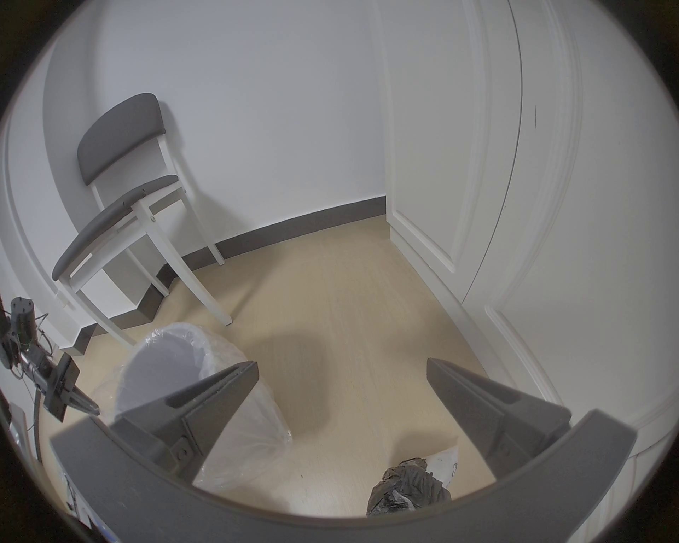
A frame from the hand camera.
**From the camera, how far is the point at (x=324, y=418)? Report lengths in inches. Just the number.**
12.2

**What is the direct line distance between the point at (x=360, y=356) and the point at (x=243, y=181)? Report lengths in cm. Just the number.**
72.2

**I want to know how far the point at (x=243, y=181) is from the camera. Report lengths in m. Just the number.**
0.611

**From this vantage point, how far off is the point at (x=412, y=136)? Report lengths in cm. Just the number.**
32.7

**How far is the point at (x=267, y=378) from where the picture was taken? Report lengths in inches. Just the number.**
15.1

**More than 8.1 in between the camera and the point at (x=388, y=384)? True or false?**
true

